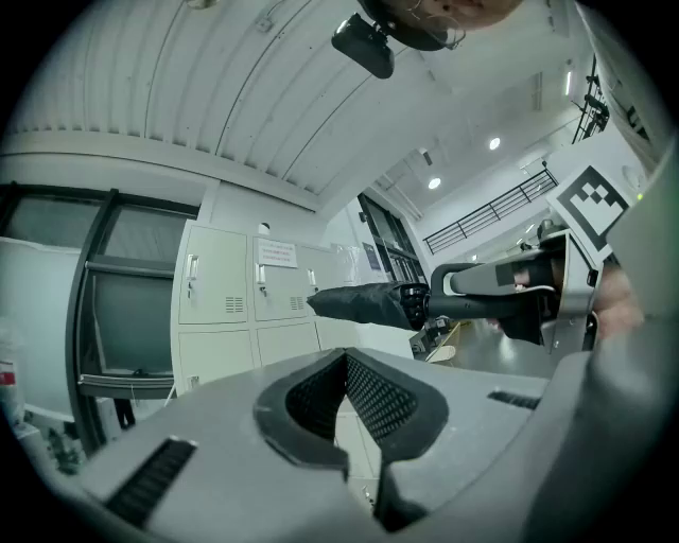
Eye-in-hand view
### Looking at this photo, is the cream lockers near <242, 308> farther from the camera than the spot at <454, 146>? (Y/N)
N.

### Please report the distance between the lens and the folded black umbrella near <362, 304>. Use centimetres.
22.6 cm.

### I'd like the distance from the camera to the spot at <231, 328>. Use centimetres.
52.2 cm.

